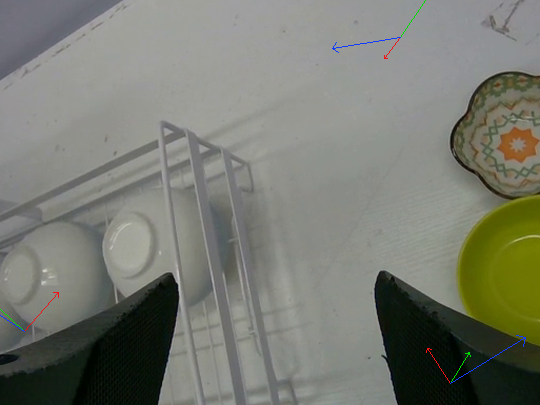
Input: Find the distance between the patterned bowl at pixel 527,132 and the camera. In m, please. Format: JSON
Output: {"estimate_m": 0.324}
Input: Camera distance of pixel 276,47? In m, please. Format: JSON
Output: {"estimate_m": 0.448}
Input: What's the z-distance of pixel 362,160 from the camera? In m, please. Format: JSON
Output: {"estimate_m": 0.386}
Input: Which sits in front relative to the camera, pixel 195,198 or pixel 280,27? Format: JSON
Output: {"estimate": "pixel 195,198"}
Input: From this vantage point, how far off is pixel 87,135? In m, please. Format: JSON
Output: {"estimate_m": 0.549}
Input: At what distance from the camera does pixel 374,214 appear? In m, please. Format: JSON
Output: {"estimate_m": 0.372}
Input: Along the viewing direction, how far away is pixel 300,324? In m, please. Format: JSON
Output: {"estimate_m": 0.383}
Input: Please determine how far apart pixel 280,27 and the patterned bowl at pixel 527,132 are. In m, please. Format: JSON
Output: {"estimate_m": 0.265}
